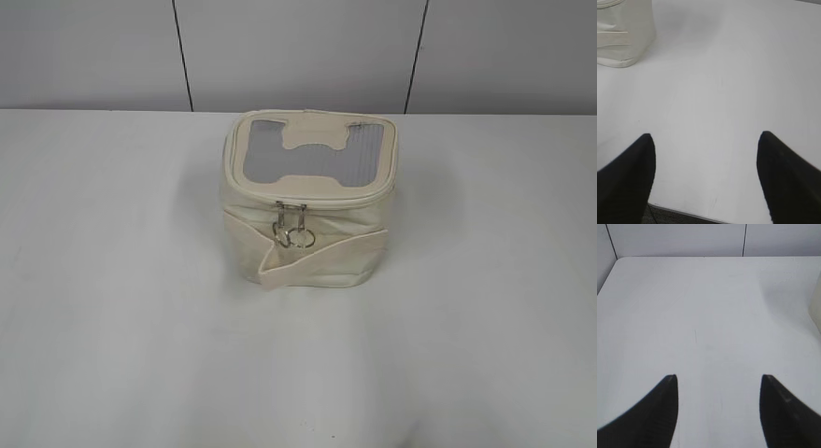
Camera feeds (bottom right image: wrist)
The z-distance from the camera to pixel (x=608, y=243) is 638 mm.
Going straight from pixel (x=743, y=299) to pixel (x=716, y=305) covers 69 mm.
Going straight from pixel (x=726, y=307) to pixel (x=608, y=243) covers 385 mm.
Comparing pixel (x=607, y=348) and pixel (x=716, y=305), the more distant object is pixel (x=716, y=305).
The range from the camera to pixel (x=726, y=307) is 522 mm.
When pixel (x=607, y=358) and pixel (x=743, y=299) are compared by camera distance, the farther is pixel (x=743, y=299).
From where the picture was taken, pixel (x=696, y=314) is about 506 mm away.
